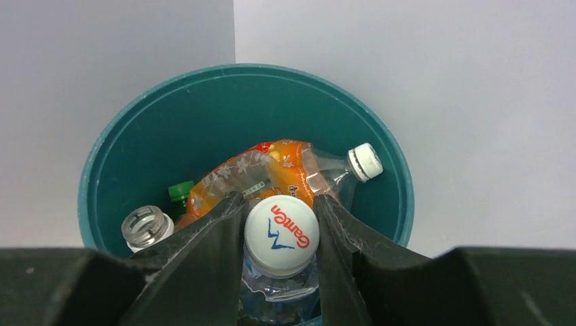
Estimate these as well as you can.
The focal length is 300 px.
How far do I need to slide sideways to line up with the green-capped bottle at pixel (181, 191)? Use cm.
Left 10.2 cm

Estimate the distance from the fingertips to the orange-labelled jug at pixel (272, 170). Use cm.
About 12.2 cm

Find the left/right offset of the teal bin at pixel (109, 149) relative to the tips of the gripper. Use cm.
Left 13.1 cm

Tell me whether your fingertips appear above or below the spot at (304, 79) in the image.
Below

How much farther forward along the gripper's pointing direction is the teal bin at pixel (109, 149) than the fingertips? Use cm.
About 6.8 cm

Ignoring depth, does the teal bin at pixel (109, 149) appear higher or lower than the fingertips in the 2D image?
Higher

